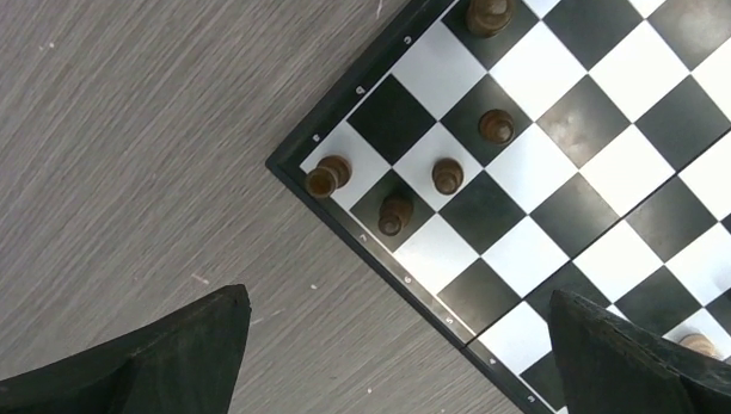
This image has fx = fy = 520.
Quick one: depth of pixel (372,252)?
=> Maybe 10.6 inches.
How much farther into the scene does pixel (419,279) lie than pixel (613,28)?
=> About 1.8 inches.
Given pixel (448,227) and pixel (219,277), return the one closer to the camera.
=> It looks like pixel (448,227) is nearer.
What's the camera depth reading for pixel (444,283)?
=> Pixel (444,283) sits about 10.4 inches away.
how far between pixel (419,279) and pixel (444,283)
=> About 0.5 inches apart.
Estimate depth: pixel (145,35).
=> That's 10.9 inches.
